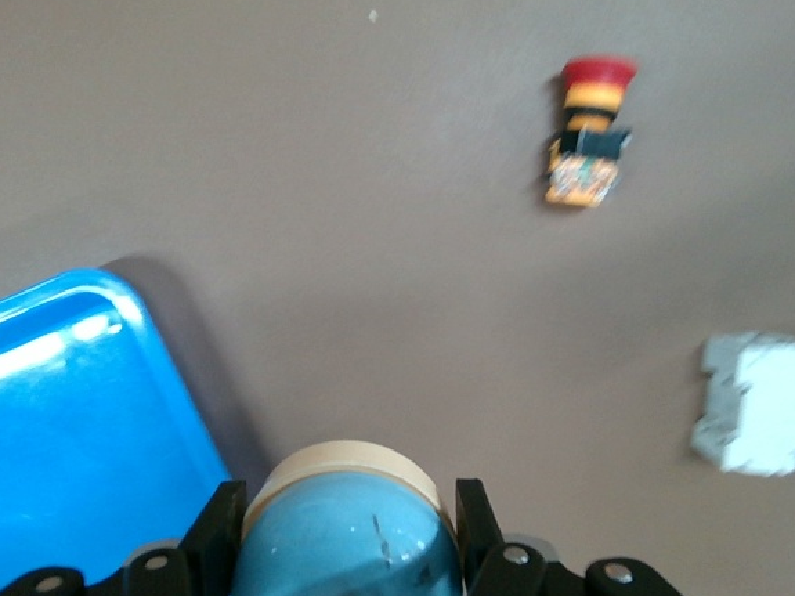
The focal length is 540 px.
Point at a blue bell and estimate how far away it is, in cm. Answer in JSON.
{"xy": [347, 541], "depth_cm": 12.4}
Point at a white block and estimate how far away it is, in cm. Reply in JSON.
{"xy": [758, 404], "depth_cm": 30.9}
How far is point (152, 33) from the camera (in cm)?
31.4
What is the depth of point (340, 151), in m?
0.32
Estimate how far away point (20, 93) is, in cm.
32.0
